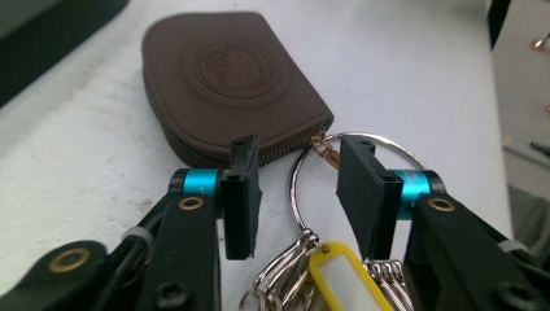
what is distance of the surface at <289, 169> to the camera
[1] 6in
[2] 4in
[3] 2in
[4] 3in
[1] 6in

Out of the surface at <549, 178> and the surface at <108, 110>, which is closer in?
[1] the surface at <108, 110>
[2] the surface at <549, 178>
[1] the surface at <108, 110>

Please identify which of the brown pouch at <234, 83> and the surface at <391, 226> is nearest the camera.
[1] the brown pouch at <234, 83>
[2] the surface at <391, 226>
[2] the surface at <391, 226>

Distance of the surface at <53, 79> from the lens?
[1] 7in
[2] 11in
[1] 7in

The surface at <388, 21> is less than 4.2in from camera, true?
[1] Yes
[2] No
[2] No

Compute the depth of the surface at <36, 135> in camera coordinates.
[1] 6in
[2] 12in
[3] 3in
[1] 6in

Based on this photo, what's the distance between the brown pouch at <234, 83> and the surface at <53, 79>?
[1] 3in
[2] 4in
[2] 4in

The surface at <549, 178> is how far from the surface at <388, 21>?
[1] 93in
[2] 43in
[2] 43in

